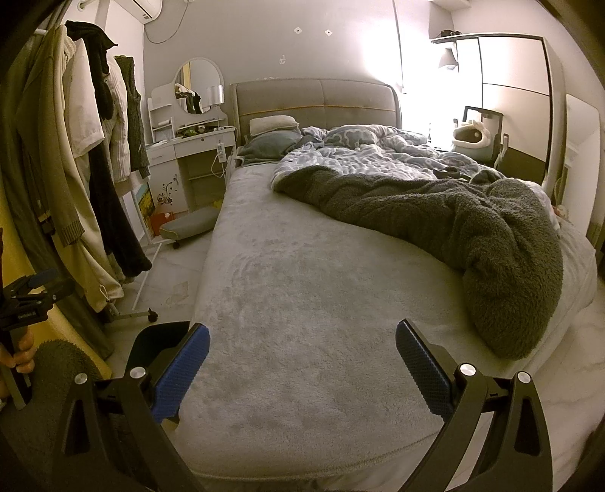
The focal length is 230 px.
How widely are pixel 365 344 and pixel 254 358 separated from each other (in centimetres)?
13.6

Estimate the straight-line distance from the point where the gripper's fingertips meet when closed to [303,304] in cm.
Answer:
20.4

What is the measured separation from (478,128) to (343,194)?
5.696 feet

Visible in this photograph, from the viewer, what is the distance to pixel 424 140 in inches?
59.92

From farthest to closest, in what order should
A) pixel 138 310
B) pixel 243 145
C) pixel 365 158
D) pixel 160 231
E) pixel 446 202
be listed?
pixel 243 145
pixel 160 231
pixel 365 158
pixel 138 310
pixel 446 202

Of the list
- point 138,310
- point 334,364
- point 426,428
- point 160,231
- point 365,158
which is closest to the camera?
point 426,428

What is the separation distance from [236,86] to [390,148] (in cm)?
131.0

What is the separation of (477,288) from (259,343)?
29.2 cm

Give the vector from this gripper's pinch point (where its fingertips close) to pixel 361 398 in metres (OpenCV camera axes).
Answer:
(0.061, 0.115, 0.077)

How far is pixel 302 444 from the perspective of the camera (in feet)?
0.556

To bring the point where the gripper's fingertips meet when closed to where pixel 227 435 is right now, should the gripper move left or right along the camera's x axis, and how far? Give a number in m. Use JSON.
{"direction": "left", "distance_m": 0.078}

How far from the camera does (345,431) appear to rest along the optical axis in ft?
0.582

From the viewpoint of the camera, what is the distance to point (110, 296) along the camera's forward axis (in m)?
0.565

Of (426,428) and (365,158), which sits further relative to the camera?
(365,158)

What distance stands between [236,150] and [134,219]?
0.890m

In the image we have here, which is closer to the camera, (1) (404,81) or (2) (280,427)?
(2) (280,427)

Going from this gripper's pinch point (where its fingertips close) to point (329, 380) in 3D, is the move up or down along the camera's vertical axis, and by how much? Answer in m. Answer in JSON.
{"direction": "down", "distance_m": 0.101}

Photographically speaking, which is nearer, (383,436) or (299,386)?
(383,436)

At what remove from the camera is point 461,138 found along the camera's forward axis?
4.669ft

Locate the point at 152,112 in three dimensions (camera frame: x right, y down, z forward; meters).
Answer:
(-1.264, -1.207, 1.388)

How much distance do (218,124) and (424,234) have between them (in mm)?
1847

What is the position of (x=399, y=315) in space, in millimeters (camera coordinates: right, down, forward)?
(136, 84, 296)

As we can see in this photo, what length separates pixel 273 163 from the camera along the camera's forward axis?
118.3cm

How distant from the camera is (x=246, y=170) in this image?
3.693ft

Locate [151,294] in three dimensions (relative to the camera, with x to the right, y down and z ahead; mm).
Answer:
(-777, 202, 1010)

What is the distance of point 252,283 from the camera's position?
381mm

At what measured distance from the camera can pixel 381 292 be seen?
13.25 inches
